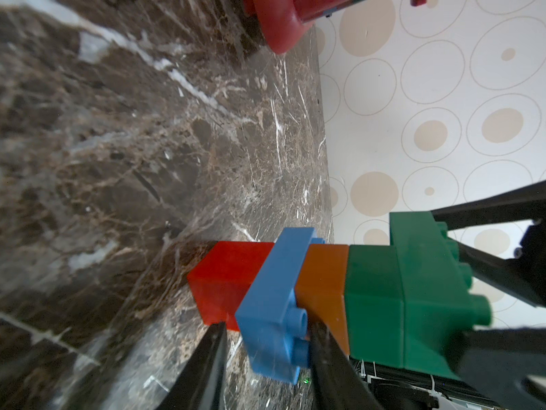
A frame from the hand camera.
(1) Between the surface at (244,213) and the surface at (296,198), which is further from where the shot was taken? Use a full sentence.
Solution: Out of the surface at (296,198) and the surface at (244,213), the one further from the camera is the surface at (296,198).
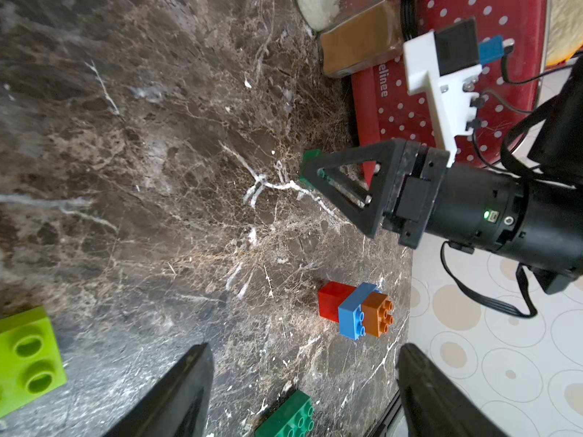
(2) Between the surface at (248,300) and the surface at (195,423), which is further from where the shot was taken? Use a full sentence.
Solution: Out of the surface at (195,423) and the surface at (248,300), the one further from the camera is the surface at (248,300).
